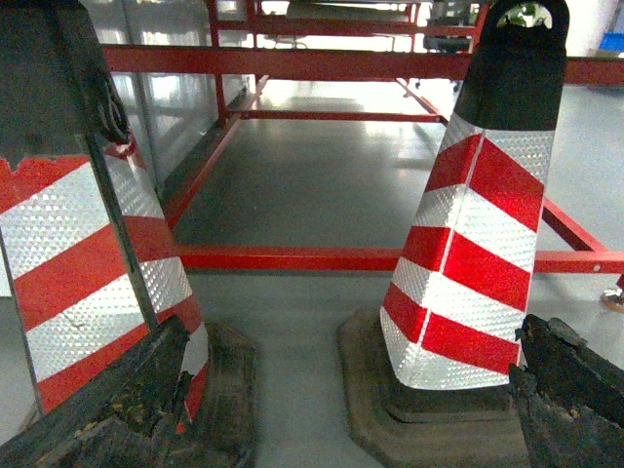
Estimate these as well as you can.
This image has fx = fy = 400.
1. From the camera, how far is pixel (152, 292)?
About 462 mm.
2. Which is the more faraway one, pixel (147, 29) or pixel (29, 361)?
Pixel (147, 29).
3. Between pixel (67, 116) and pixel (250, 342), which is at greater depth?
Pixel (250, 342).
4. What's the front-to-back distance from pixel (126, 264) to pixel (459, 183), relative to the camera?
About 71 mm.
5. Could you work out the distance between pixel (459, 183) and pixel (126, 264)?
About 409 mm.
